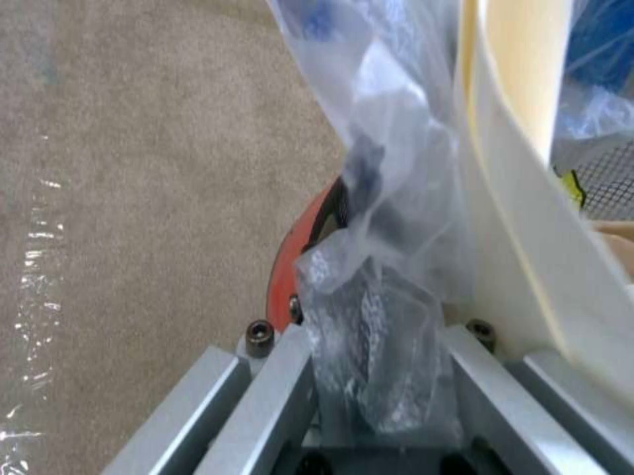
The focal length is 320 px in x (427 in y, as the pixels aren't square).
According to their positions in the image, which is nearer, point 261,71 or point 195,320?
point 195,320

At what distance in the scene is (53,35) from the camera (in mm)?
523

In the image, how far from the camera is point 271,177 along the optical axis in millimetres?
564

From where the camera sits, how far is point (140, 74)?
553mm

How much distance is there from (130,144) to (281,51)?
362mm

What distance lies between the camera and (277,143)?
60.1 centimetres

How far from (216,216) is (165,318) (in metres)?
0.138

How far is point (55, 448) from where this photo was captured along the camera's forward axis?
33.9 cm

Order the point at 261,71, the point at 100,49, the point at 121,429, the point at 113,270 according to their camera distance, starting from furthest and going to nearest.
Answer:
the point at 261,71 → the point at 100,49 → the point at 113,270 → the point at 121,429

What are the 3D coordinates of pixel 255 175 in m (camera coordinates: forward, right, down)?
(0.554, -0.103, -0.078)

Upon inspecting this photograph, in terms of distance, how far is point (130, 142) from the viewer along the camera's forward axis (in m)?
0.499

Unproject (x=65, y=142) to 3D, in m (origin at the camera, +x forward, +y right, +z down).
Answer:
(0.464, -0.363, -0.103)

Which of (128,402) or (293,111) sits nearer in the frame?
(128,402)

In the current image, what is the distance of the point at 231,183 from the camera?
1.745ft

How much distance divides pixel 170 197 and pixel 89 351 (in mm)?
188

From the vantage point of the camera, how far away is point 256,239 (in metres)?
0.509

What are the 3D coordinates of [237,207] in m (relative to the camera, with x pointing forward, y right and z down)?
(0.519, -0.127, -0.035)

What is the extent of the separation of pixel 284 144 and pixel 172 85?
8.34 inches

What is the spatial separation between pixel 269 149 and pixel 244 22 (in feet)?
0.915

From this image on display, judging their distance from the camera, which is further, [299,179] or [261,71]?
[261,71]

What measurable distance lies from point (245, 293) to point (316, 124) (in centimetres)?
32.3

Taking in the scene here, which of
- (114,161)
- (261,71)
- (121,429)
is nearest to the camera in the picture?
(121,429)

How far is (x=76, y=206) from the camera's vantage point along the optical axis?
1.428ft
